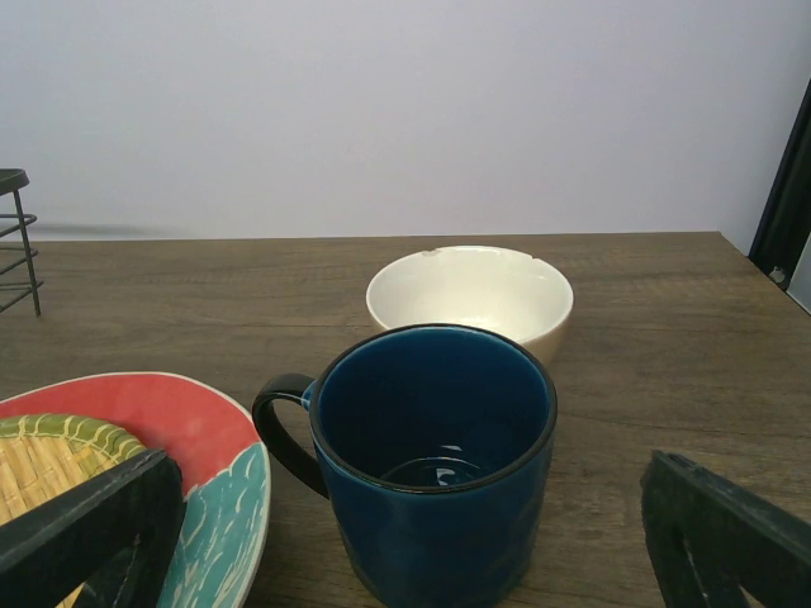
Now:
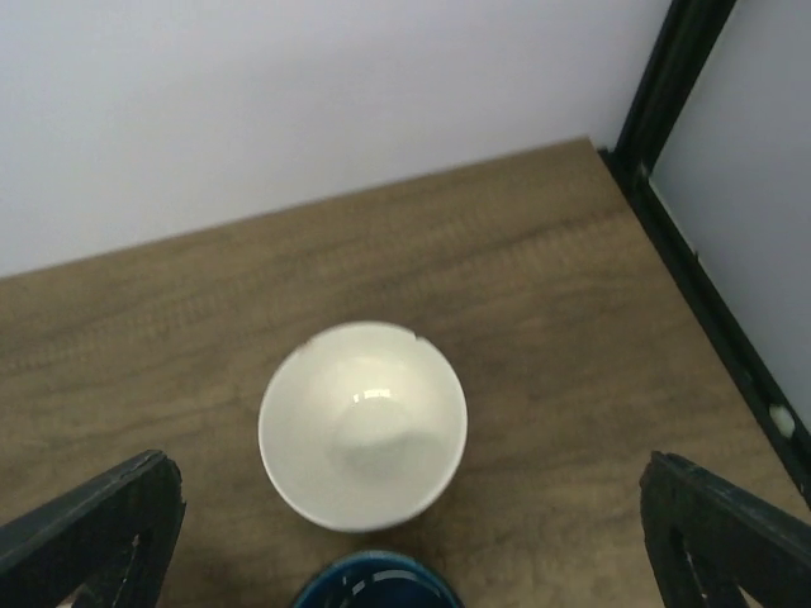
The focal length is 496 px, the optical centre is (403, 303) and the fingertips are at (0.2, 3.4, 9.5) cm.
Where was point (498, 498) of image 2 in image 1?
[591, 438]
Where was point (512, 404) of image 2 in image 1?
[618, 374]
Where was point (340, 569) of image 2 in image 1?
[419, 333]
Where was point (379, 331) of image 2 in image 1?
[499, 252]
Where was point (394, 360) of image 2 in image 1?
[506, 277]
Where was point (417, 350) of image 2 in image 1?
[532, 266]
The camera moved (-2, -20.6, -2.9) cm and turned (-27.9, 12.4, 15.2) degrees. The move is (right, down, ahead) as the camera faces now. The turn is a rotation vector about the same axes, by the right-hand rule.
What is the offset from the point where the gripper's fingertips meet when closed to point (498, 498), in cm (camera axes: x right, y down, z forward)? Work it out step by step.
Same point in image 1: (591, 438)
Lens distortion: small
Without the rotation = (591, 438) rotated by (27.9, -12.4, -15.2) degrees = (472, 155)
Shift in y = 155 - 498 = -343 px
Pixels from centre = 155 - 303 = -148 px
Depth = (focal length * move down - pixels from centre * move ahead) / shift = (496 * (-20.6) - (-148) * (-2.9)) / (-343) = (-10217.6 - 429.2) / (-343) = -10646.8 / (-343) = 31.0 cm
Right of the camera = (x - centre x) * depth / focal length = (498 - 403) * 31.0 / 496 = 5.9 cm
Down from the camera = (y - centre y) * depth / focal length = (498 - 303) * 31.0 / 496 = 12.2 cm
From the fingertips = (right, down, depth) - fingertips = (5.9, 12.2, 31.0) - (0.2, 3.4, 9.5) = (5.7, 8.8, 21.5) cm
Would closing now pinch that exact spot? no
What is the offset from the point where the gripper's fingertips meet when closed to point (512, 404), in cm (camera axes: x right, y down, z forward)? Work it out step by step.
Same point in image 1: (618, 374)
Lens distortion: small
Without the rotation = (618, 374) rotated by (27.9, -12.4, -15.2) degrees = (488, 83)
Shift in y = 83 - 404 = -321 px
Pixels from centre = 83 - 303 = -220 px
Depth = (focal length * move down - pixels from centre * move ahead) / shift = (496 * (-20.6) - (-220) * (-2.9)) / (-321) = (-10217.6 - 638) / (-321) = -10855.6 / (-321) = 33.8 cm
Right of the camera = (x - centre x) * depth / focal length = (512 - 403) * 33.8 / 496 = 7.4 cm
Down from the camera = (y - centre y) * depth / focal length = (404 - 303) * 33.8 / 496 = 6.9 cm
From the fingertips = (right, down, depth) - fingertips = (7.4, 6.9, 33.8) - (0.2, 3.4, 9.5) = (7.2, 3.5, 24.3) cm
Would closing now pinch that exact spot? no
